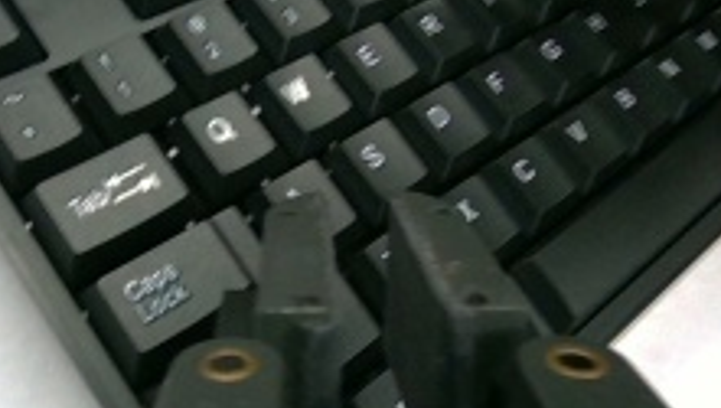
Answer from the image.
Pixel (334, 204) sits 127 millimeters from the camera.
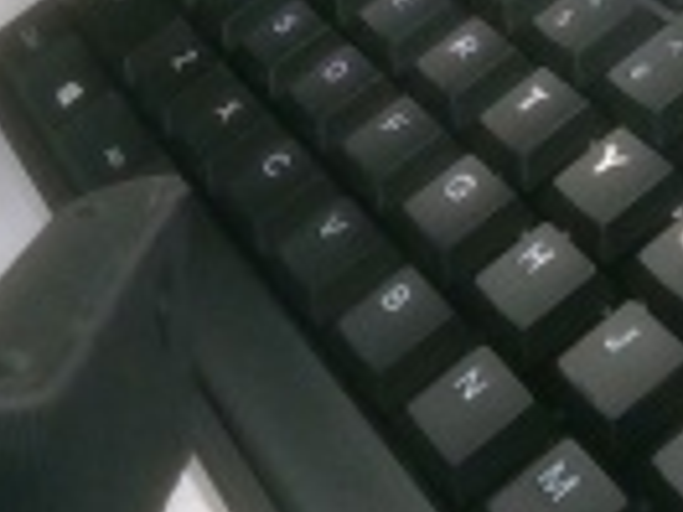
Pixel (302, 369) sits 169 millimeters from the camera.
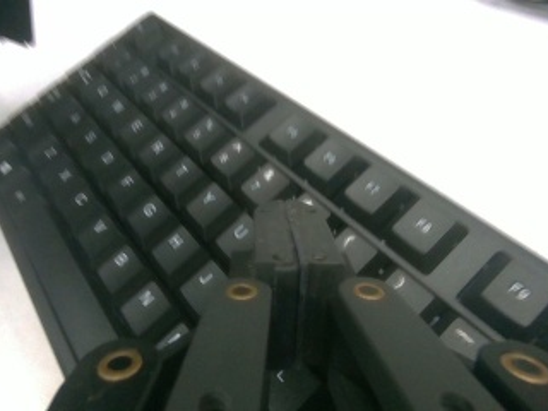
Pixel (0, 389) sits 134 millimeters from the camera.
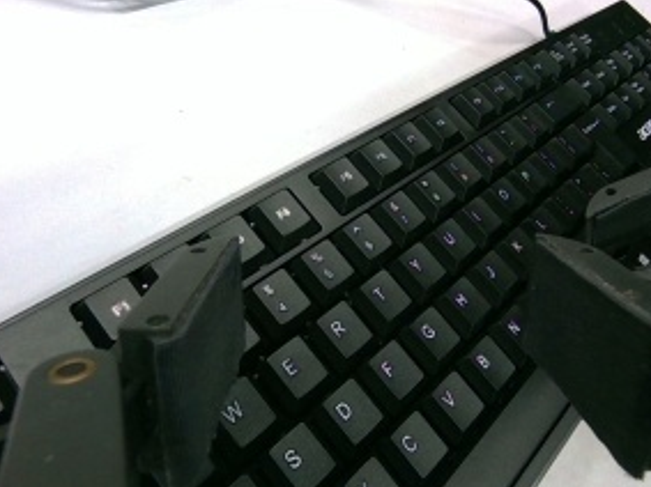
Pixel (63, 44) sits 200 millimeters from the camera.
